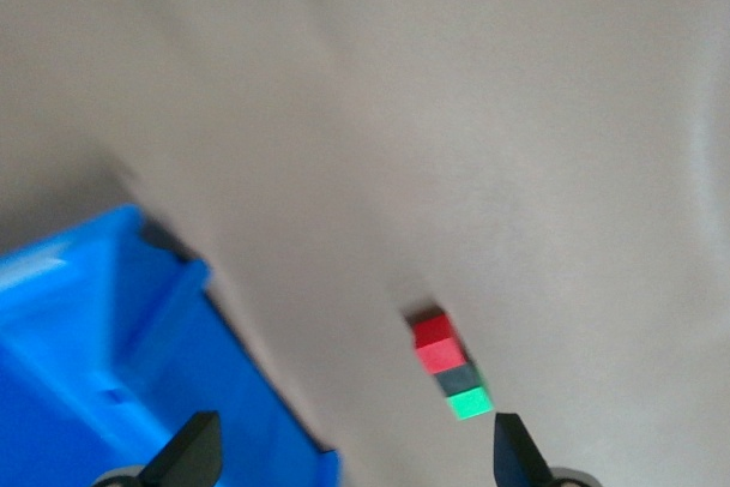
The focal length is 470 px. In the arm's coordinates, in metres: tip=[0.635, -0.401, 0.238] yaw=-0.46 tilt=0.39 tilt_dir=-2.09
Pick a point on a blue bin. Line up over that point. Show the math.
Blue bin: pixel (118, 348)
Where the gripper would land: (379, 208)
Gap right in the picture ~ -0.154 m
Gap up in the picture ~ -0.037 m
Picture right, in the arm's axes = (cos(yaw), sin(yaw)) = (cos(-0.46), sin(-0.46)) = (0.896, -0.444)
Picture up, in the arm's axes = (-sin(yaw), cos(yaw)) = (0.444, 0.896)
Move = gap right * picture right + gap up * picture up = -0.154 * (0.896, -0.444) + (-0.037) * (0.444, 0.896) = (-0.154, 0.035) m
Target = tip + move = (0.635, -0.401) + (-0.154, 0.035) = (0.481, -0.366) m
Distance to move = sqrt((-0.154)**2 + 0.035**2) = 0.158 m
Lined up already (within 0.02 m)? 0.158 >= 0.02, so no
